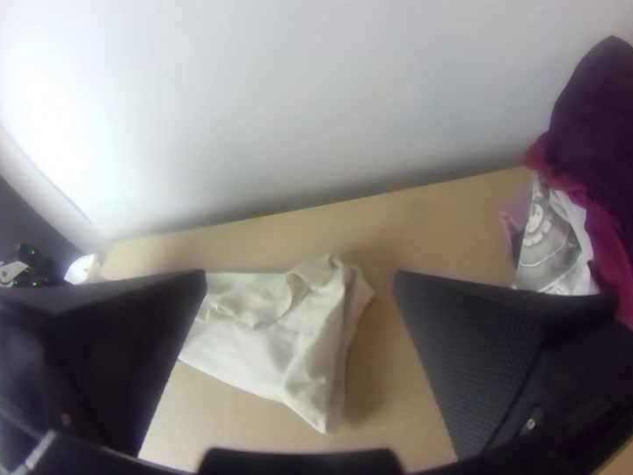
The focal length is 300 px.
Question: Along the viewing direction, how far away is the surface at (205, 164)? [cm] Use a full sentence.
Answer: From the lens, the surface at (205, 164) is about 64.2 centimetres away.

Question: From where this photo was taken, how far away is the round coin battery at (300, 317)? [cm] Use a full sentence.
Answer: No round coin battery in view, so I can't say.

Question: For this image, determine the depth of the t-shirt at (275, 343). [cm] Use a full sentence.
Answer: The t-shirt at (275, 343) sits 39.9 centimetres from the camera.

